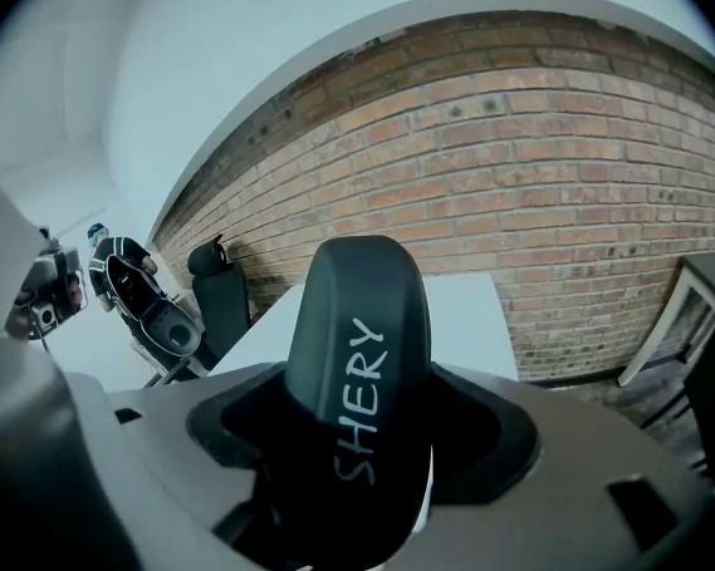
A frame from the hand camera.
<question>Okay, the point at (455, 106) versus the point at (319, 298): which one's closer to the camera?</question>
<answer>the point at (319, 298)</answer>
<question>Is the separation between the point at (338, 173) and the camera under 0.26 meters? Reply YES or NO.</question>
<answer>NO</answer>
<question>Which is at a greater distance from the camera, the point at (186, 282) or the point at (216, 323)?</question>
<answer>the point at (186, 282)</answer>
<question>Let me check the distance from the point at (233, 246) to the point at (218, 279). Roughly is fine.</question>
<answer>approx. 0.22 meters</answer>
